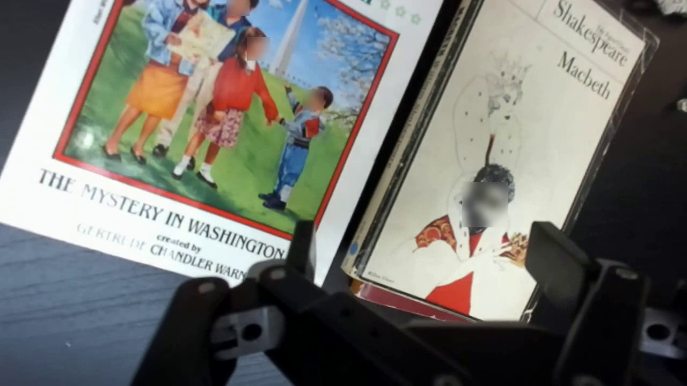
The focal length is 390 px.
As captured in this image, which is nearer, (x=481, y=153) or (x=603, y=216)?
(x=481, y=153)

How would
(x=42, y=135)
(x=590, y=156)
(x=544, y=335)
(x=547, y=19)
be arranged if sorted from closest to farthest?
(x=544, y=335), (x=42, y=135), (x=547, y=19), (x=590, y=156)

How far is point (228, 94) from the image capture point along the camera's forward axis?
0.547 ft

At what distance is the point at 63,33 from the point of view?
149mm

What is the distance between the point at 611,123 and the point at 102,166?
0.248 meters

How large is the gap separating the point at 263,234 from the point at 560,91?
0.164 m

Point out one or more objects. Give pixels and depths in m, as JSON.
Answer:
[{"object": "reddish-brown book", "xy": [400, 300], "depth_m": 0.191}]

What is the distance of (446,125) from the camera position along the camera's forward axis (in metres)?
0.184

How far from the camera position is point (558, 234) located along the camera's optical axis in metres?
0.142

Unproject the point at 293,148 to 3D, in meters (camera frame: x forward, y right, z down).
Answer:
(0.179, -0.024, -0.021)

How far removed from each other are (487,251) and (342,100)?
0.348ft

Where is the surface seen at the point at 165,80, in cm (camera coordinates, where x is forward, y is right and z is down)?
(15.9, -7.3, -4.6)

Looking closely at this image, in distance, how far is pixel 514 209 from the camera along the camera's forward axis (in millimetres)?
203

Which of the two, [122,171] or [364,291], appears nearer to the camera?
[122,171]

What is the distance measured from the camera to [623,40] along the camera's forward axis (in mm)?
206

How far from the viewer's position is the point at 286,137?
0.177 metres

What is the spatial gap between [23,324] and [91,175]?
7.1 centimetres

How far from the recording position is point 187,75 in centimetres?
16.1
